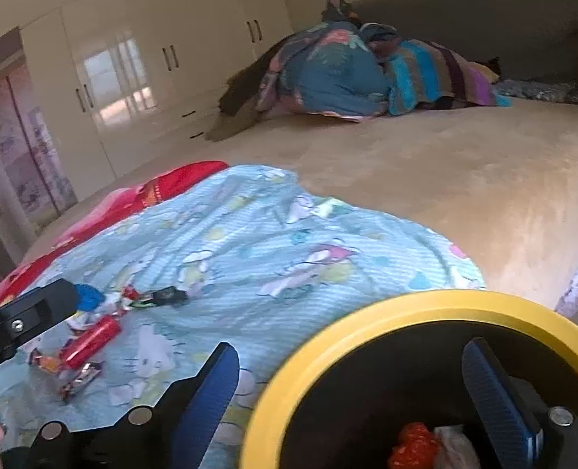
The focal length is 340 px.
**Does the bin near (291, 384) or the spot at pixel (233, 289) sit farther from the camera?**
The more distant is the spot at pixel (233, 289).

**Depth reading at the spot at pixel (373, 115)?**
Roughly 43.4 inches from the viewpoint.

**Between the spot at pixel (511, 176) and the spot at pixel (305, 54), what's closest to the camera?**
The spot at pixel (511, 176) is closest.

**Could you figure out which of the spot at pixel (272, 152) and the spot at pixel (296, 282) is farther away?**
The spot at pixel (272, 152) is further away.

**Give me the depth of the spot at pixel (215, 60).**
108.4 inches.

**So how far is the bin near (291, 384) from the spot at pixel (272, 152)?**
36.3 inches or so.

